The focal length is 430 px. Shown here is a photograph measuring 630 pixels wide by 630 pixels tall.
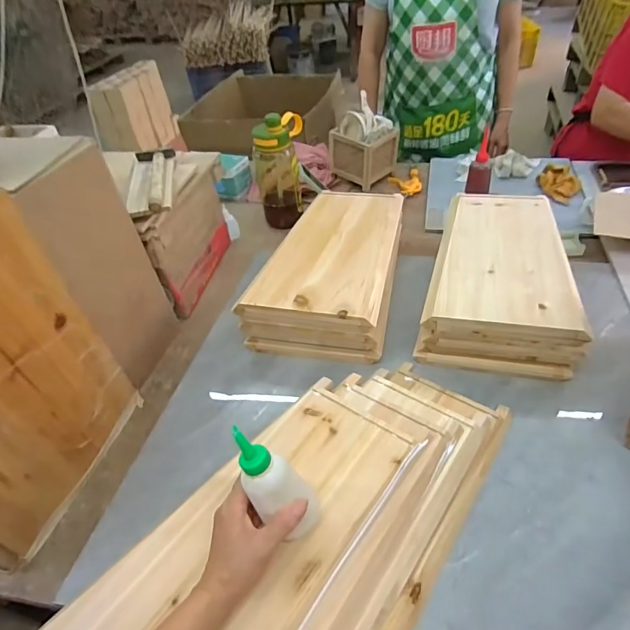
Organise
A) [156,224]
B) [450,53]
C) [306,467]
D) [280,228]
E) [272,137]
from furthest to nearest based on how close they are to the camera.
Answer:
[450,53]
[280,228]
[272,137]
[156,224]
[306,467]

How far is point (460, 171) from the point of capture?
1258mm

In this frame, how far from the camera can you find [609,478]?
1.752 feet

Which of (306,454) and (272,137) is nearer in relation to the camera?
(306,454)

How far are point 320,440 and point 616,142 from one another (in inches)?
51.59

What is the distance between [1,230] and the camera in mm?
526

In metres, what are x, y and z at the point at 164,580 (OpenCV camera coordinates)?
(-0.166, 0.296, 0.459)

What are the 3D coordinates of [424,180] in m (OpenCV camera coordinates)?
(0.316, -0.377, 1.258)

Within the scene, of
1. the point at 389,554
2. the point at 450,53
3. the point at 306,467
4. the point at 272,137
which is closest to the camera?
the point at 389,554

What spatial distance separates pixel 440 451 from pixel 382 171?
93.6cm

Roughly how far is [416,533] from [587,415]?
1.101 feet

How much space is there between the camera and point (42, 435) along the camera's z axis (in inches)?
22.70

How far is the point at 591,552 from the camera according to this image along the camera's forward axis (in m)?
0.464

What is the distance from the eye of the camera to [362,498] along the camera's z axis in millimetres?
491

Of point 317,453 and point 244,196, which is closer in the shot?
point 317,453

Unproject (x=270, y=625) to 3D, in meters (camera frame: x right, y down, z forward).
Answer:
(-0.044, 0.314, 0.406)

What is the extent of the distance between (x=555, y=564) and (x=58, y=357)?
0.688 metres

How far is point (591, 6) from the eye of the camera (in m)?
2.166

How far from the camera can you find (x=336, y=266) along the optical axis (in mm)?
810

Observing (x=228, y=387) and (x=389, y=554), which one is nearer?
(x=389, y=554)

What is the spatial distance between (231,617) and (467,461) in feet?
1.130

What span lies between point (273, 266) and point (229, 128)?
0.901 metres

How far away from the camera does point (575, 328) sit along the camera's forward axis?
617mm
